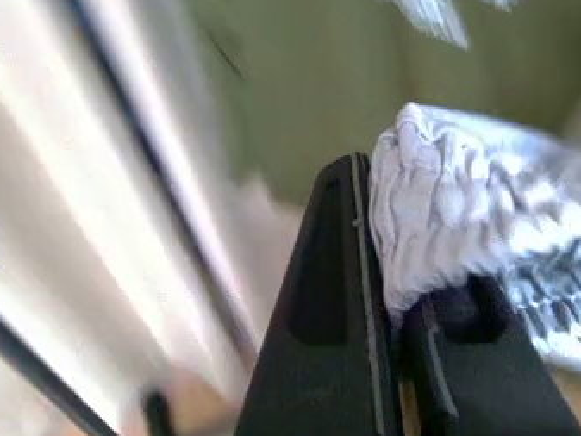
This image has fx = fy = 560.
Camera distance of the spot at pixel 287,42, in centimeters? The spot at pixel 287,42 sits about 50.0 cm away.
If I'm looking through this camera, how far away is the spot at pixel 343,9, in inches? 17.6 in, roughly.
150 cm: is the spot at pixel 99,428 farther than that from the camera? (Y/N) N
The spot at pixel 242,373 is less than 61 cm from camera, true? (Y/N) N
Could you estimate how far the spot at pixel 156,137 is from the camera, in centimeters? Maybe 60.5 cm.
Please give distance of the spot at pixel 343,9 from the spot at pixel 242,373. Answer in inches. Roughly 27.3 in.
